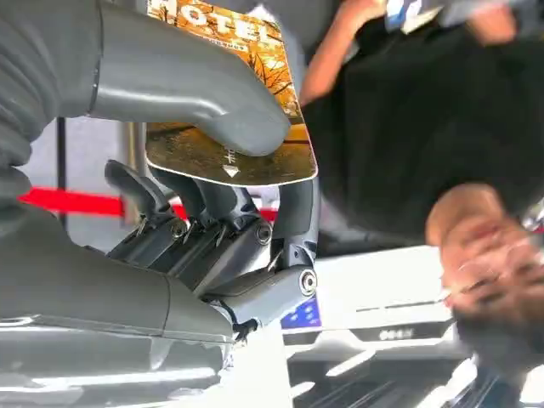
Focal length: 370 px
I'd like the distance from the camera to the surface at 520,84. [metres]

0.685 m

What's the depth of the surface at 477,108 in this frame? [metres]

0.682 m

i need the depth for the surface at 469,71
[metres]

0.695 m

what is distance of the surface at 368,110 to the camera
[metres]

0.759 m

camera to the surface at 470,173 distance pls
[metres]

0.670 m

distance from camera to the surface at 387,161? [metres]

0.737 m

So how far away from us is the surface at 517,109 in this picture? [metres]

0.677 m

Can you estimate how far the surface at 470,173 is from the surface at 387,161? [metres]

0.154 m

